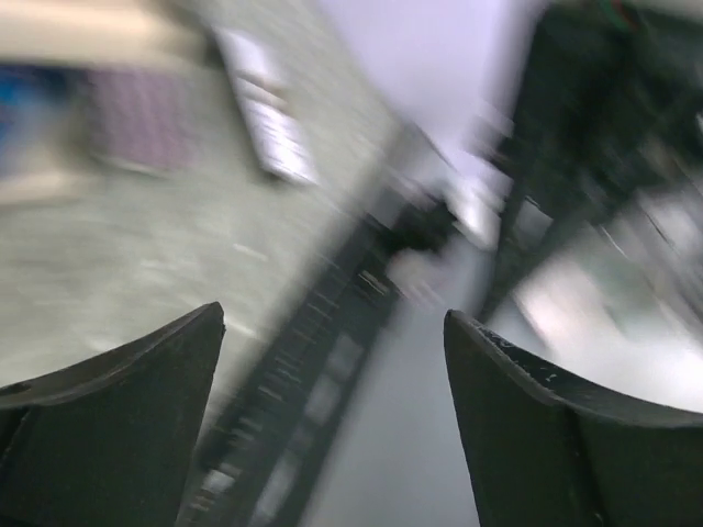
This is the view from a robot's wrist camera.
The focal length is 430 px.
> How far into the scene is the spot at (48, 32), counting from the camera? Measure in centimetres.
Around 18.4 centimetres
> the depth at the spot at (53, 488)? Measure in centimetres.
Around 6.7 centimetres
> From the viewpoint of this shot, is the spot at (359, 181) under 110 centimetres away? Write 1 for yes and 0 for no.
1
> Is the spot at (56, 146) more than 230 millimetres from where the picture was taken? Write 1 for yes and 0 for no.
1
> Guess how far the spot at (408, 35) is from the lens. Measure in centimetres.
Around 72.1 centimetres
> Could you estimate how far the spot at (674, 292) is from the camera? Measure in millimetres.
Around 791 millimetres
